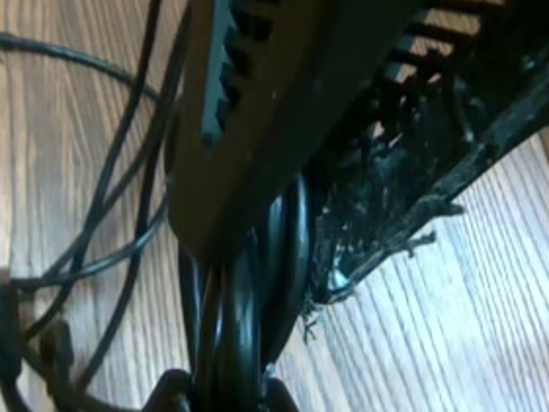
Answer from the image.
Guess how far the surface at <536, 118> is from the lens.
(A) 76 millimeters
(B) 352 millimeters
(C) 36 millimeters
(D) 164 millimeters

A

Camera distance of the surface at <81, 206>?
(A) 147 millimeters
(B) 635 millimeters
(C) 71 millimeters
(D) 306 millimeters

D

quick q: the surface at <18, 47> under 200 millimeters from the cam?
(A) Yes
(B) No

B

